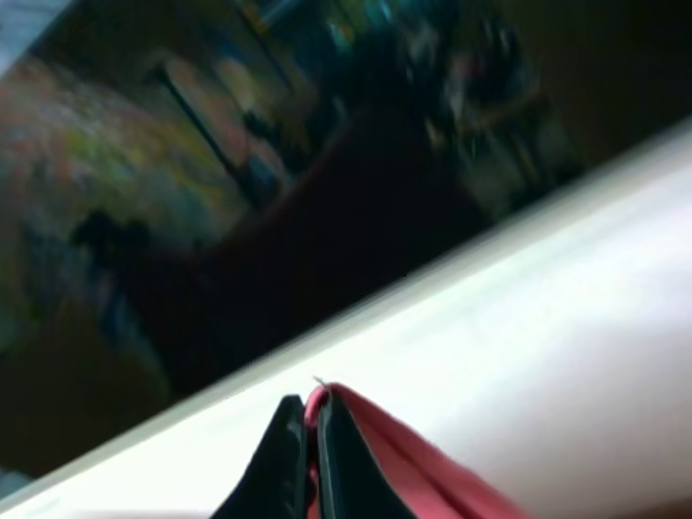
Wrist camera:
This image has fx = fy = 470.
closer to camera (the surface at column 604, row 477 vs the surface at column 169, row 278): surface at column 604, row 477
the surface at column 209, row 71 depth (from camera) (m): 0.626
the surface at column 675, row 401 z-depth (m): 0.474
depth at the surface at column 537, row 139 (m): 0.568
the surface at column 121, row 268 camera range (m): 0.785
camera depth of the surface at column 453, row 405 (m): 0.506
